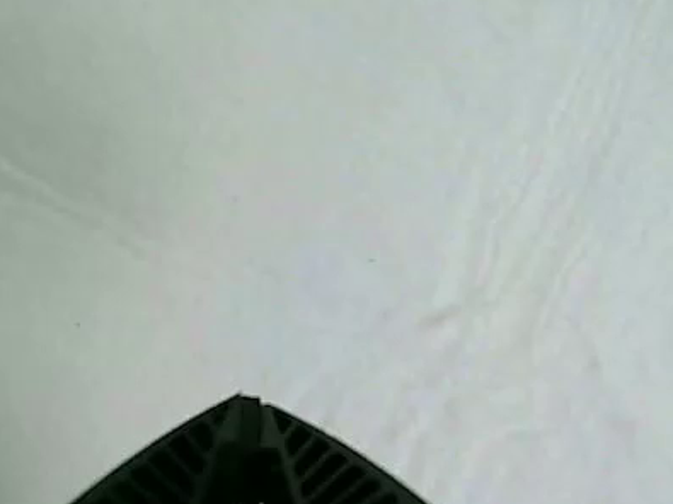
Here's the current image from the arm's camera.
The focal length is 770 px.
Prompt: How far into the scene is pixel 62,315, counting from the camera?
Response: approximately 9.0 inches

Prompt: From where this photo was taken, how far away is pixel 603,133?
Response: approximately 9.2 inches

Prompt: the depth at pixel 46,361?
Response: approximately 9.0 inches

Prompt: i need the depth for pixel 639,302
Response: approximately 8.9 inches

